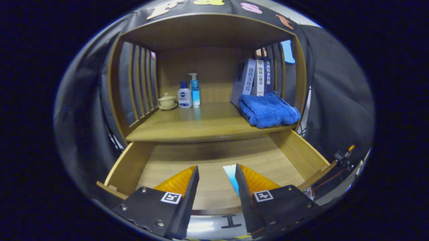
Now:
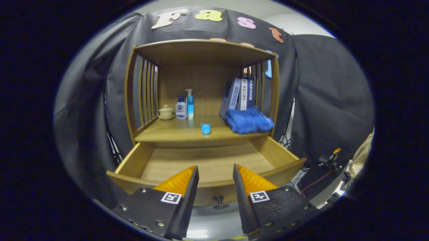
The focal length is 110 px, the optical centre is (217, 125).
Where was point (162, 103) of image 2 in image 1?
[163, 91]
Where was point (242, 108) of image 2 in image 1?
[258, 94]
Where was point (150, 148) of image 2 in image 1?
[147, 147]
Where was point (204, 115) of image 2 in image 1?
[212, 103]
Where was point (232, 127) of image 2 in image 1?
[249, 118]
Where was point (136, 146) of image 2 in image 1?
[128, 147]
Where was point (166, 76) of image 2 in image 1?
[165, 62]
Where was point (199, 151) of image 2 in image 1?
[208, 147]
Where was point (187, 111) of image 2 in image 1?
[191, 99]
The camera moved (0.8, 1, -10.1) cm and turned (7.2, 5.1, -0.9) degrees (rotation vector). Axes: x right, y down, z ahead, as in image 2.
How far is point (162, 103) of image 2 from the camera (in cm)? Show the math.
Match in image 1: (163, 91)
Lens distortion: too large to triangulate
Depth ≈ 60.4 cm
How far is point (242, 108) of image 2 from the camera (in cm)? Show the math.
Match in image 1: (258, 94)
Lens distortion: too large to triangulate
Depth ≈ 55.0 cm
